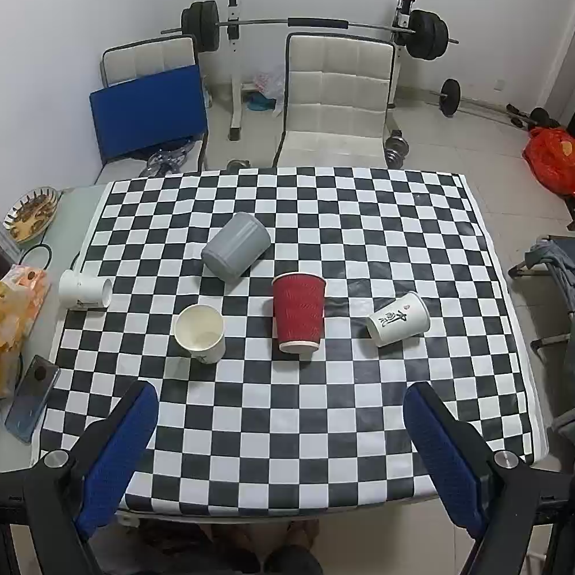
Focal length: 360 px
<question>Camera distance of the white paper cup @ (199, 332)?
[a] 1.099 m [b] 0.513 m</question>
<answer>b</answer>
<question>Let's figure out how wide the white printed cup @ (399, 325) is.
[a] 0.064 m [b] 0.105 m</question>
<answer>a</answer>
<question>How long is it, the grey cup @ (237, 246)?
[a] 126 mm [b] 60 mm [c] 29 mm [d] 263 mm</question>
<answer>a</answer>
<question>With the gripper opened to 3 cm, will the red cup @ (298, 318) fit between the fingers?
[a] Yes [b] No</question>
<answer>b</answer>
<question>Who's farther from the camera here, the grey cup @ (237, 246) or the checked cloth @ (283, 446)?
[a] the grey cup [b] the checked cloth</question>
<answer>a</answer>
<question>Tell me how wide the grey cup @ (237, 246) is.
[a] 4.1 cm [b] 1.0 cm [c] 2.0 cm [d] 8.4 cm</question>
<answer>d</answer>
